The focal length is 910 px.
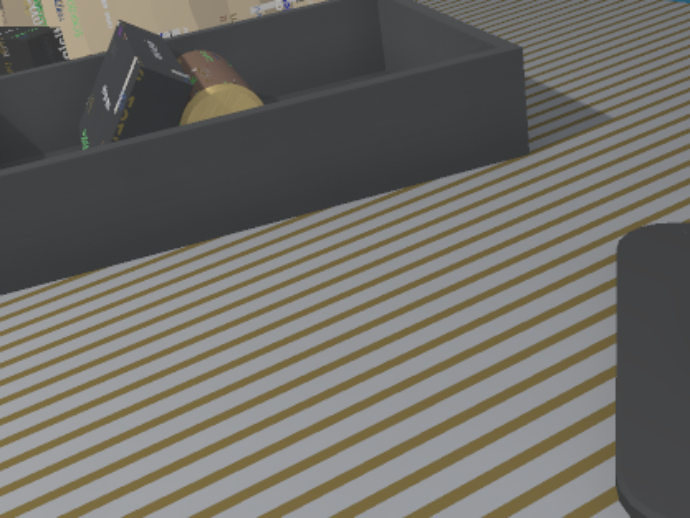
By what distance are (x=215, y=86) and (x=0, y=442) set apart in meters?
0.31

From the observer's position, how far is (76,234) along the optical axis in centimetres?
54.6

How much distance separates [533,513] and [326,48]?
0.55 m

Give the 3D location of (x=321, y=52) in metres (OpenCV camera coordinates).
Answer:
(-0.021, -0.185, 0.805)

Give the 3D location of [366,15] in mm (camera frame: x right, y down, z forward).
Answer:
(19, -217, 803)

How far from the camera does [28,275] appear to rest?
548mm

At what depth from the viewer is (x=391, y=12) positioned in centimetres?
77.3

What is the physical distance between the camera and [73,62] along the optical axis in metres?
0.74

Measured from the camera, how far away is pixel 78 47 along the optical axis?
1.18 m

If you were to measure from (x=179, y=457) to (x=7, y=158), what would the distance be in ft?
1.51

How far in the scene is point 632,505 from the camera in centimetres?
32.5

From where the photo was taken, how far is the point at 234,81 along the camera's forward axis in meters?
0.65

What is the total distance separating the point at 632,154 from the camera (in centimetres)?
59.8

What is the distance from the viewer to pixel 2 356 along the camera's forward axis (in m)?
0.48

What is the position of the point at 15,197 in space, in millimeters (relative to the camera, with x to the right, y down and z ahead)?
(-195, -36, 525)
